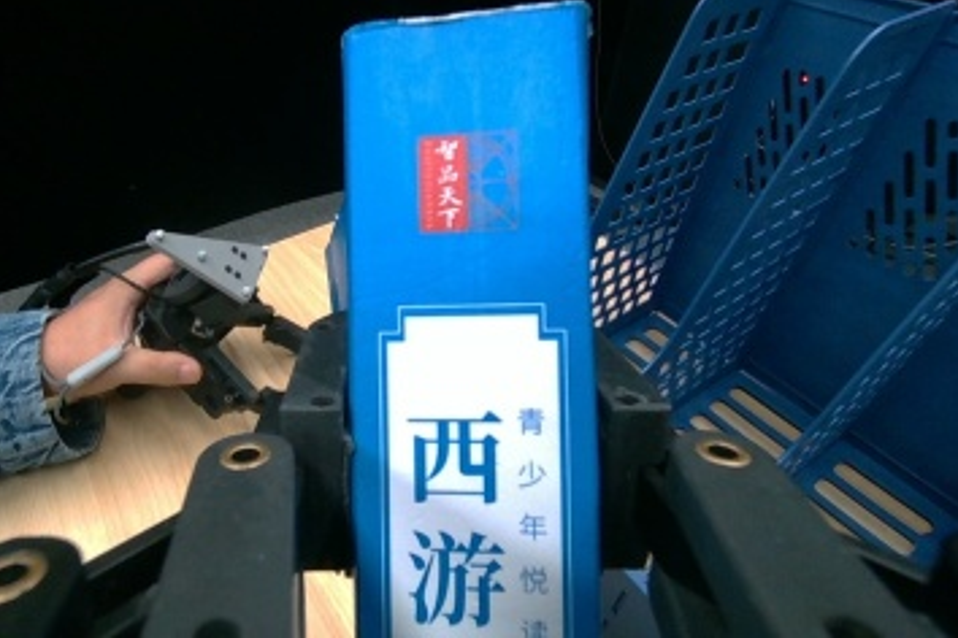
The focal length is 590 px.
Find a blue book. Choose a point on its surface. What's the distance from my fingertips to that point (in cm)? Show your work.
Where the fingertips would meet: at (443, 347), depth: about 11.2 cm
Blue book: at (458, 244), depth: about 7.6 cm
Forward = object depth - fingertip depth = 7.6 - 11.2 = -3.6 cm
Right of the fingertips: about -0.1 cm
Down from the fingertips: about -1.5 cm
Total distance = sqrt(forward^2 + right^2 + down^2) = sqrt((-3.6)^2 + (-0.1)^2 + (-1.5)^2) = 3.9 cm
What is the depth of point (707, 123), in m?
0.384
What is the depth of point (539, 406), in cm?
7.5
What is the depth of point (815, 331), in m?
0.403
